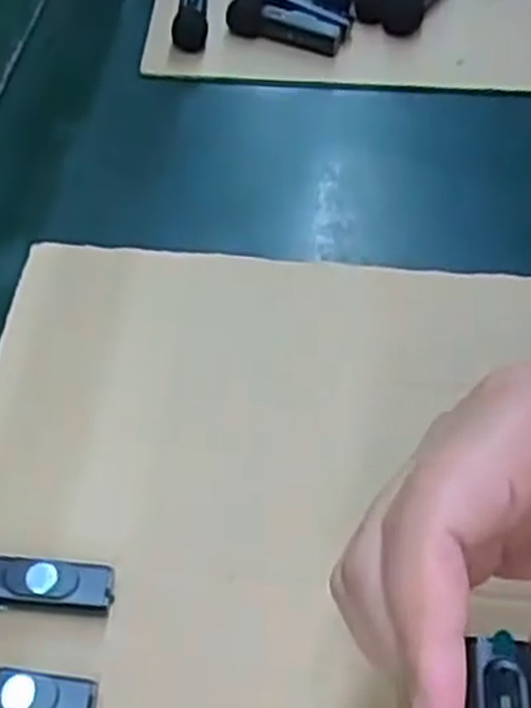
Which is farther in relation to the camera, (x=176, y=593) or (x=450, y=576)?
(x=176, y=593)

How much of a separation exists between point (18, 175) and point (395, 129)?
190mm

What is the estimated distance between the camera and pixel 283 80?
18.80 inches

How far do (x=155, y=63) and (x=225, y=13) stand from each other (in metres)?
0.054

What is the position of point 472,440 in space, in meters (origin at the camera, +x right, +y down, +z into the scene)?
(0.046, 0.019, 0.205)

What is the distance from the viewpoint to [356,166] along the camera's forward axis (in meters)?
0.439

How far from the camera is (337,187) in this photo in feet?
1.428

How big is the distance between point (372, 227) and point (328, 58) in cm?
11.6

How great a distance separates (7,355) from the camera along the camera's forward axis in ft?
1.188

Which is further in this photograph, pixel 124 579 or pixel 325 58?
pixel 325 58

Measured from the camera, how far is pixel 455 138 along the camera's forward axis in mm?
457

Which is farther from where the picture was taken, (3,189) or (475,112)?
(475,112)

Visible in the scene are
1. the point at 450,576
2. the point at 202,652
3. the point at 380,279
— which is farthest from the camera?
the point at 380,279

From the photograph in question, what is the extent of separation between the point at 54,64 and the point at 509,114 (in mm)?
239

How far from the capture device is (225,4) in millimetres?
502

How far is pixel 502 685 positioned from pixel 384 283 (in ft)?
0.748

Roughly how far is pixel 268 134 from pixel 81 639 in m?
0.269

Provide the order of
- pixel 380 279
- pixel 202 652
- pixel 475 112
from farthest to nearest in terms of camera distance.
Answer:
pixel 475 112, pixel 380 279, pixel 202 652

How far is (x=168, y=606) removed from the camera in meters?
0.304

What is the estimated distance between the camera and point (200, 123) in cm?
46.6

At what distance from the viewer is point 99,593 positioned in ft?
0.975

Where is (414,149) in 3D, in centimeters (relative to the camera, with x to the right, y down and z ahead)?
(7.5, -10.3, 45.3)

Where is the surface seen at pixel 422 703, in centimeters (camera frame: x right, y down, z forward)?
(3.1, 6.9, 18.6)
